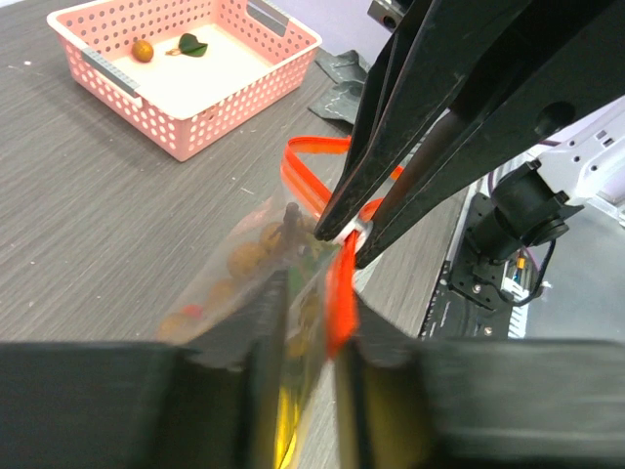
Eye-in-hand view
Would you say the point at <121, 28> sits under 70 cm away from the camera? Yes
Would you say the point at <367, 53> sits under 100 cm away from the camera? Yes
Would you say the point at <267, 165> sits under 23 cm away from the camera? No
